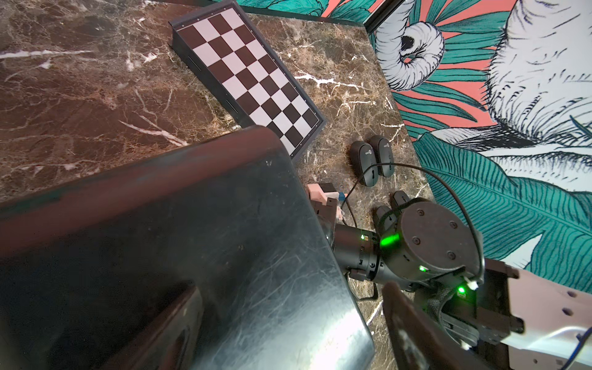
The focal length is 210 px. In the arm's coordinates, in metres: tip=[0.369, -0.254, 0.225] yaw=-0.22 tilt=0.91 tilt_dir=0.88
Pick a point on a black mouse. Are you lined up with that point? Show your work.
Black mouse: at (362, 157)
Where the gripper would land, going straight down: (268, 288)
Offset right in the picture ≈ 0.273 m
Offset up in the picture ≈ 0.189 m
Picture right, in the arm's axes = (cos(yaw), sin(yaw)) = (cos(-0.22), sin(-0.22)) = (0.976, -0.218)
Picture up, in the arm's axes = (-sin(yaw), cos(yaw)) = (0.218, 0.976)
Move = offset right × picture right + offset up × picture up = 0.273 × (0.976, -0.218) + 0.189 × (0.218, 0.976) = (0.308, 0.125) m
New position = tip + move = (0.369, -0.254) + (0.308, 0.125) = (0.677, -0.129) m
Distance to move = √(0.308² + 0.125²) = 0.332 m
Lined up (within 0.02 m)? 0.332 ≥ 0.02, so no
